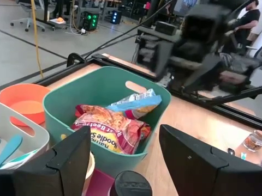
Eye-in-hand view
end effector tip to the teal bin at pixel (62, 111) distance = 25.7 centimeters
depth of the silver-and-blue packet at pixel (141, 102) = 35.6 centimeters
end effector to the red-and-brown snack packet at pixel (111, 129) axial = 15.9 centimeters
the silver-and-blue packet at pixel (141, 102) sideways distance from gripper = Right by 5.8 centimeters
